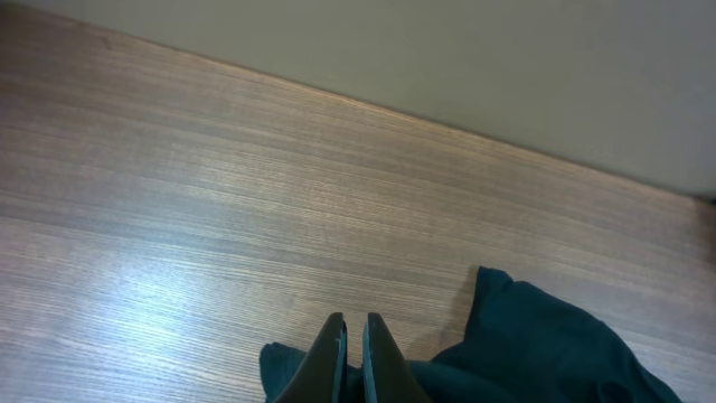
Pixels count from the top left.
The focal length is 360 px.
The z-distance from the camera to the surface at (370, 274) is 41 cm.
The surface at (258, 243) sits 40 cm from the camera.
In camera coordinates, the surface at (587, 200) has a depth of 51 cm.
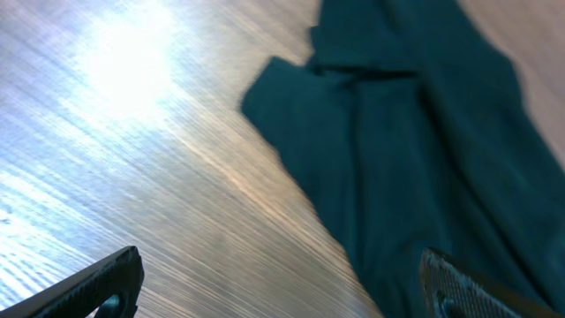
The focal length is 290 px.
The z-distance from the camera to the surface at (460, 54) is 27 cm.
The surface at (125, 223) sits 20 cm from the camera.
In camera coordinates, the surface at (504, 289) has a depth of 7 cm.
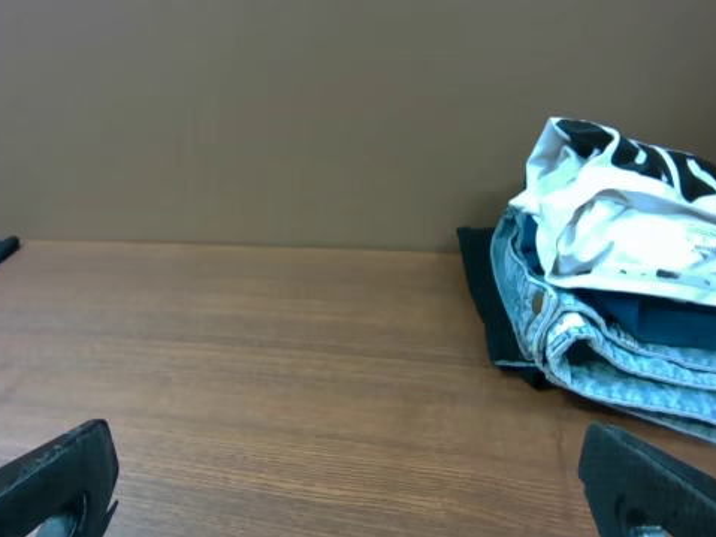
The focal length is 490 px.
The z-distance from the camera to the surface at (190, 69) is 57 cm.
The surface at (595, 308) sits 35 cm from the camera.
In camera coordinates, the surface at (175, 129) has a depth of 61 cm.
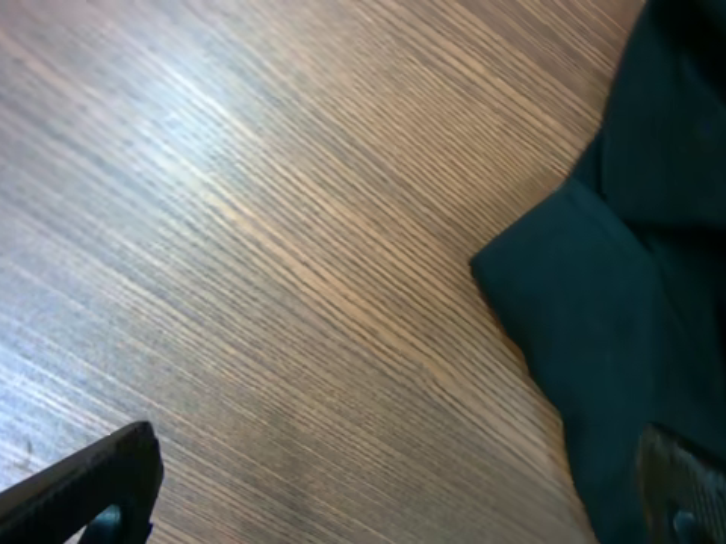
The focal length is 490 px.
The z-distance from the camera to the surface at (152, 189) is 18 cm.
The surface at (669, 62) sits 20 cm from the camera.
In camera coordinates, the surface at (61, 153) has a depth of 18 cm.
